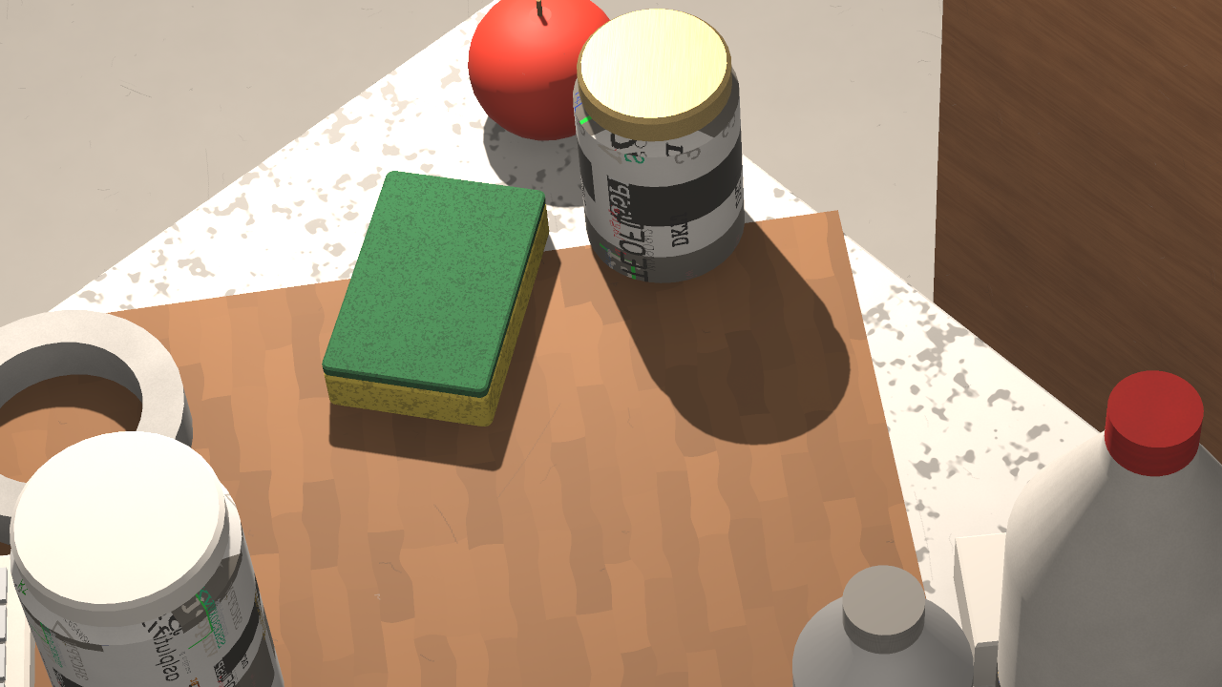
How far back from the lens is the jar at 138,570, in cm? No need to be exact.
Answer: 121
Tell me how far into the scene the point at 263,664 sits, measured from the camera. I need it in cm. No need to be exact.
Answer: 129
Quick one: depth of the sponge at 437,299, in cm? No need to be exact.
Answer: 143
The point at 1205,247 or the point at 700,114: which one is farther away from the camera?
Answer: point at 1205,247
camera to the point at 684,167 distance pls
I need it in cm. No need to be exact.
Answer: 139
Estimate how far from the lens the point at 1171,90 is. I need it in cm. No need to be exact.
Answer: 178
I'd like the distance from the camera to the point at 965,548. I need it in cm. No need to be exact.
Answer: 133
What's the range from the camera to the point at 608,73, in cm? No need to be exact.
Answer: 139
